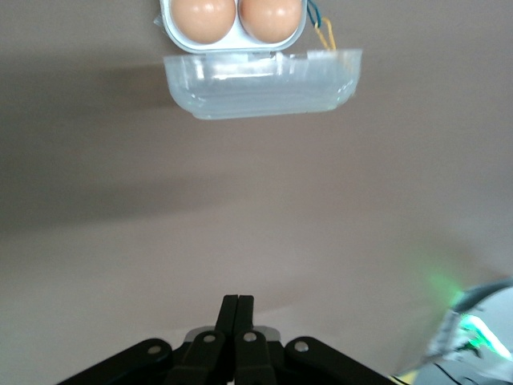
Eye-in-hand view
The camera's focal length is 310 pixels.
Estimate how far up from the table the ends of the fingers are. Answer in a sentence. The drop is 6.9 inches.
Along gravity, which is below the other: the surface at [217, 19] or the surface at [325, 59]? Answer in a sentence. The surface at [217, 19] is lower.
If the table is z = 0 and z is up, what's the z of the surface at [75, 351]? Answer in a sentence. Its height is 0.0 inches.
